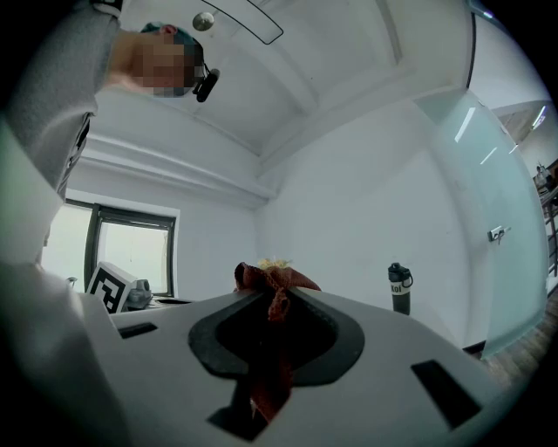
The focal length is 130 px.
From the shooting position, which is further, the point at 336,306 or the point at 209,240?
the point at 209,240

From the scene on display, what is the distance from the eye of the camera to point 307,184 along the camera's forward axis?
56.59 inches

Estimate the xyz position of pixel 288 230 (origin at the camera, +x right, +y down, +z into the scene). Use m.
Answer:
(0.131, 0.096, 1.535)

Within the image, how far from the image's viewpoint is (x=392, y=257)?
80.6 centimetres

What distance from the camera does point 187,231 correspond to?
1232 mm

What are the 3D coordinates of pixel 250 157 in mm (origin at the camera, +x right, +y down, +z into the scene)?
(-474, -1174, 2198)

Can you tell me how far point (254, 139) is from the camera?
7.175 ft

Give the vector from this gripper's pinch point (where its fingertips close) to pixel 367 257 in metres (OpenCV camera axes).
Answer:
(0.752, 0.230, 0.833)

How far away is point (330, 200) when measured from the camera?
4.022 ft

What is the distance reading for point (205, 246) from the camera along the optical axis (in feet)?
4.39

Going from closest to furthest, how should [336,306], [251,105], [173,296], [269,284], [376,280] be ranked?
1. [336,306]
2. [269,284]
3. [376,280]
4. [173,296]
5. [251,105]

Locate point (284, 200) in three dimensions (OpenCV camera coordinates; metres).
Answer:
(0.096, -0.284, 1.642)

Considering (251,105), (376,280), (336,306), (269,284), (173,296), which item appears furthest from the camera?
(251,105)

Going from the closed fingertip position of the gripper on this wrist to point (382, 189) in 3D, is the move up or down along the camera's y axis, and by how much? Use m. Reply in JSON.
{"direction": "up", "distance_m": 0.338}

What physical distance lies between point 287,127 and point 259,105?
575 mm

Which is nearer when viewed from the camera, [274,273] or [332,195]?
[274,273]

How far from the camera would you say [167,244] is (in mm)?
1277

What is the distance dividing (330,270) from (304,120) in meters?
2.05

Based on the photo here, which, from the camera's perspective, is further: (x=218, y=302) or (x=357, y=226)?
(x=357, y=226)

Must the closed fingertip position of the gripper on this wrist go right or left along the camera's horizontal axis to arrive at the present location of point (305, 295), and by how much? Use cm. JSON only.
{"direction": "right", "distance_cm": 2.7}

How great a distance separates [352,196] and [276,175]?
1103mm

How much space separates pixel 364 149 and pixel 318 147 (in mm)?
533

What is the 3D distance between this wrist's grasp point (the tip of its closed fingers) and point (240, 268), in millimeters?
28

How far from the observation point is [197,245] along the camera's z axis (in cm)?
127.6

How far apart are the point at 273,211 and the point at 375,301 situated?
4.859 feet

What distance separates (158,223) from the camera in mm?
1215

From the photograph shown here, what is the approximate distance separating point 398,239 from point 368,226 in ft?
0.88
